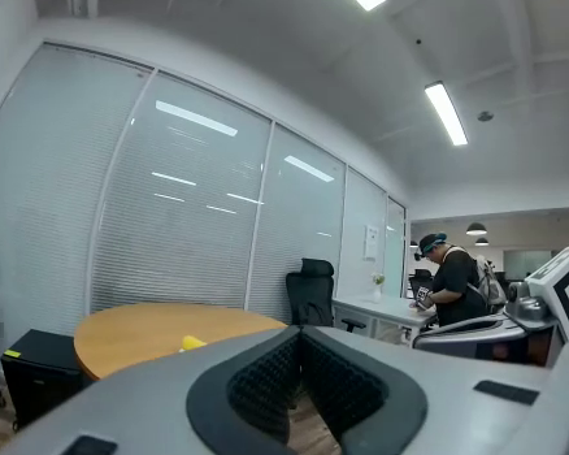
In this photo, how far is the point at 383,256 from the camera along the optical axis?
272.9 centimetres

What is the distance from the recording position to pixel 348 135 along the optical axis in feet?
7.955

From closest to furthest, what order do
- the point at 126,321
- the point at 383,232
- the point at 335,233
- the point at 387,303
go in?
the point at 126,321
the point at 387,303
the point at 335,233
the point at 383,232

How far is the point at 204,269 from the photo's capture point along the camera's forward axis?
131.5 centimetres

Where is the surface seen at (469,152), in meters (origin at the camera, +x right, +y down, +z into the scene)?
(3.382, -1.425, 2.621)

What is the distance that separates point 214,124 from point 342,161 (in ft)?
4.952

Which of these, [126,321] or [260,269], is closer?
[126,321]

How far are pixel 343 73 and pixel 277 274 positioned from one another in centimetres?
268.2

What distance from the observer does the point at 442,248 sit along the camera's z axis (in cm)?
134.4

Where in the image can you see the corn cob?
(192, 343)

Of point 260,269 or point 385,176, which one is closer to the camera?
point 260,269

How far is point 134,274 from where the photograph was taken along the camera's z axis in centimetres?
105.9

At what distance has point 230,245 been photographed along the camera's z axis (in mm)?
1436

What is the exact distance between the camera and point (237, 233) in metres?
1.473

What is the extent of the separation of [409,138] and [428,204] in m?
1.304

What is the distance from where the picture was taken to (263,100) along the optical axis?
1686 millimetres

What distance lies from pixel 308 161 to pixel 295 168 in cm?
20.4

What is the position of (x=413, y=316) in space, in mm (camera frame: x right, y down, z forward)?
(985, 687, 1241)

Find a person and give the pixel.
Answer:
(452, 278)
